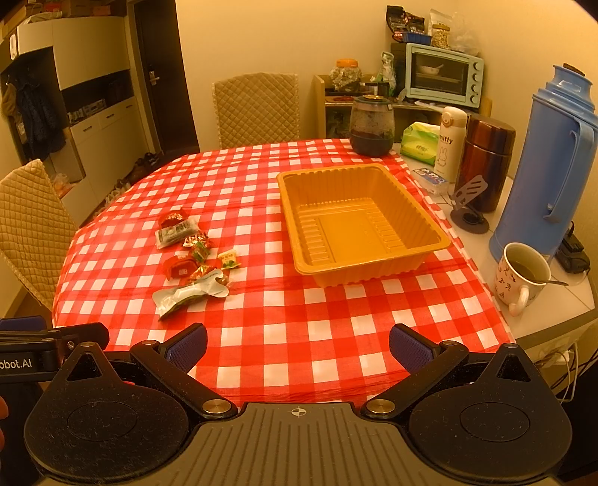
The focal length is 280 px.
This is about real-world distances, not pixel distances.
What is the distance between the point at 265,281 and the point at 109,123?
2796 millimetres

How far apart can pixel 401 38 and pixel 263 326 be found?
146.2 cm

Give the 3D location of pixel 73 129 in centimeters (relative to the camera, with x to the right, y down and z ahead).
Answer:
(-186.6, -106.9, 156.6)

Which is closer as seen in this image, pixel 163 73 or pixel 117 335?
pixel 117 335

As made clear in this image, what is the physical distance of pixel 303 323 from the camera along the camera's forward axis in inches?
13.46

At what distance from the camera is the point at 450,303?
34.4cm

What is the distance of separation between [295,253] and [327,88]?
1.24 meters

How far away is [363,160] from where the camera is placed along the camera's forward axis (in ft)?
2.28

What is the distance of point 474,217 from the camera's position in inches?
18.99

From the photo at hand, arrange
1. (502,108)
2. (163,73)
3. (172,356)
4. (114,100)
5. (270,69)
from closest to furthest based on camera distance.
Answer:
(172,356) → (502,108) → (270,69) → (114,100) → (163,73)

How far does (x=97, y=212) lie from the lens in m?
2.01

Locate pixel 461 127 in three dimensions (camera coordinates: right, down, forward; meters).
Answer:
(0.371, -0.299, 0.505)

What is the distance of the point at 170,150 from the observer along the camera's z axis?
304.9 cm

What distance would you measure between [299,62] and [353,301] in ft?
4.69

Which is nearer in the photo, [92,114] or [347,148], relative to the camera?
[347,148]

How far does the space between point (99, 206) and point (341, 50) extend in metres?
2.33

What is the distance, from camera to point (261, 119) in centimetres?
127.1

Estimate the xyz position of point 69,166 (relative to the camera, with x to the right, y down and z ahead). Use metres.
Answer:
(-1.949, -0.781, 1.687)

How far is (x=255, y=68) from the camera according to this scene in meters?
1.26

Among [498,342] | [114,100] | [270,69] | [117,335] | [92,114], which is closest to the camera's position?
[498,342]

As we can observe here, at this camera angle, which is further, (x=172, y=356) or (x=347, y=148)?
(x=347, y=148)

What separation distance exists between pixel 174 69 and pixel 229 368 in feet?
10.93

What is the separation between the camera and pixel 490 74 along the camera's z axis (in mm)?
920
